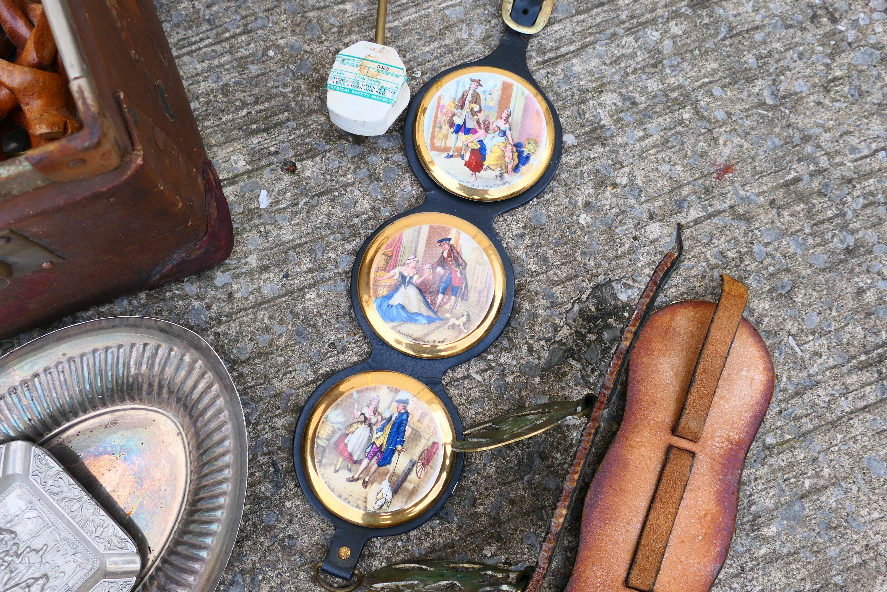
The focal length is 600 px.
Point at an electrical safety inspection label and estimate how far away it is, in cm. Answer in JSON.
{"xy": [366, 78], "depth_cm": 38.8}
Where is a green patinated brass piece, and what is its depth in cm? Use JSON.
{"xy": [520, 425], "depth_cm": 33.1}
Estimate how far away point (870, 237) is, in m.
0.42
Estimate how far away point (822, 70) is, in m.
0.44
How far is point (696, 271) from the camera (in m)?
0.41
